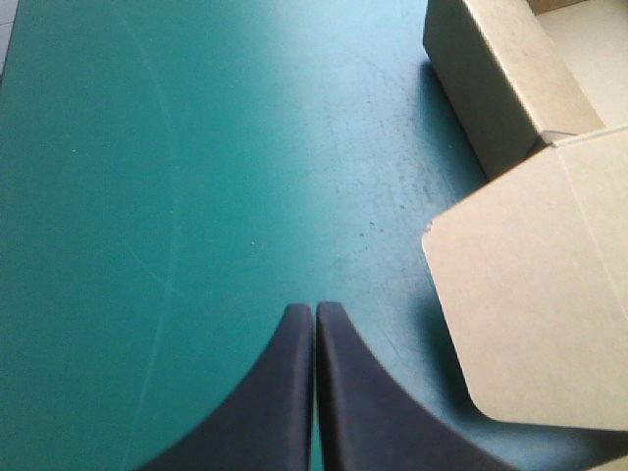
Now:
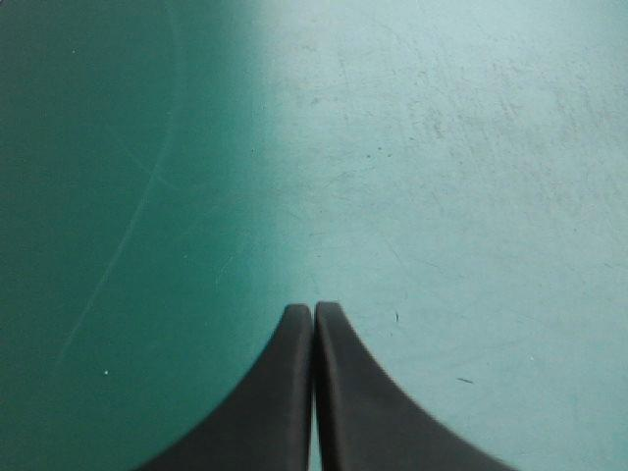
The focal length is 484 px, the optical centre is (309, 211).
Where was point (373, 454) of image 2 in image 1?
on the gripper
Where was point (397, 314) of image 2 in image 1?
hidden
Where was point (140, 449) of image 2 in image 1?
out of view
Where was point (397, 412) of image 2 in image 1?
on the gripper
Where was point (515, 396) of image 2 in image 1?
out of view
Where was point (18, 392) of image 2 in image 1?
out of view
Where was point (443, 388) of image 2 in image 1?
out of view
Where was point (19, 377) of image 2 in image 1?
out of view
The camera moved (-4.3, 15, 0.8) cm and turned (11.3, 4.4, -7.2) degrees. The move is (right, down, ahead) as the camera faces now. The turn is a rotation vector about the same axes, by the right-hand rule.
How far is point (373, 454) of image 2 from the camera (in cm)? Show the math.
In image 1: it moves with the camera, so can't triangulate
Depth ≈ 6.0 cm
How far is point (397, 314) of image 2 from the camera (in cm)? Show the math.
In image 1: hidden, so can't triangulate
Depth ≈ 31.6 cm
